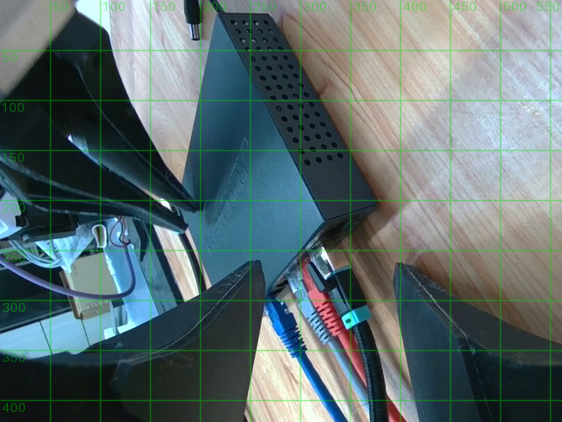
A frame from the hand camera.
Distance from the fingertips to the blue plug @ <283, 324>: 0.077 meters.
